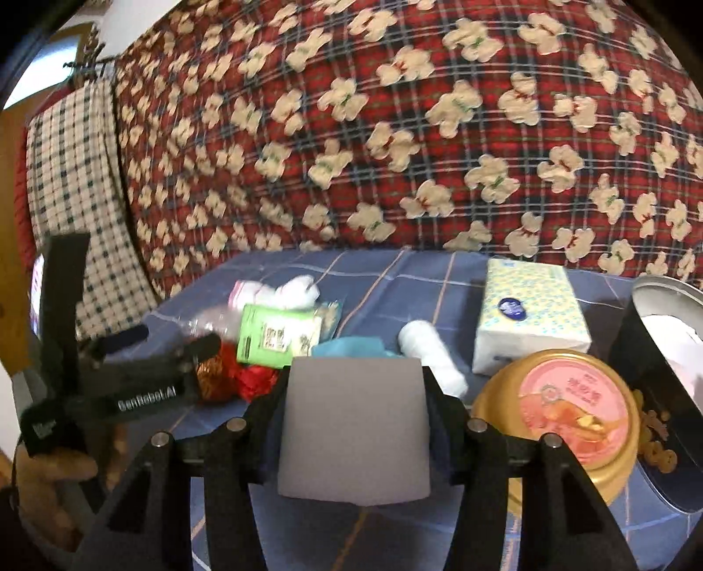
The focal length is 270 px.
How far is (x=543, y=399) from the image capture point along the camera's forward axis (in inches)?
4.35

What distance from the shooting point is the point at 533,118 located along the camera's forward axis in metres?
0.231

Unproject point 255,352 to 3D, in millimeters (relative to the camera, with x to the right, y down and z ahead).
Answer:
(-82, 41, 209)

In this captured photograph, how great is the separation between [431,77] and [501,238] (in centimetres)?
25.2

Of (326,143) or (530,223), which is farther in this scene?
(326,143)

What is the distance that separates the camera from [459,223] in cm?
36.4

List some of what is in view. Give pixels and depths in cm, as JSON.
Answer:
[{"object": "grey sponge block", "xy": [354, 428], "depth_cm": 8.7}, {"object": "blue-checked desk", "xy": [461, 280], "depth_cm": 32.9}]

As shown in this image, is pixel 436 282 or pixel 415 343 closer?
pixel 415 343

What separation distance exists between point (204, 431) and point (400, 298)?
0.810 ft

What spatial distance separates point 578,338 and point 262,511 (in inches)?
9.44

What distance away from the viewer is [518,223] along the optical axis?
0.330 meters

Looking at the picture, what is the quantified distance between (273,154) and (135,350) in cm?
37.8

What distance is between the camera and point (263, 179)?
1.401ft

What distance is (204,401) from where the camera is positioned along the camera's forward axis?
207 mm

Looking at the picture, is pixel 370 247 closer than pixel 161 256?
Yes

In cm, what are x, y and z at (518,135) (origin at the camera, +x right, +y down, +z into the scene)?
(21.3, -21.9, 25.4)

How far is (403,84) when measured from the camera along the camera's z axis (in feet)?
0.870

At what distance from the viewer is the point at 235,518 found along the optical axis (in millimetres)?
41
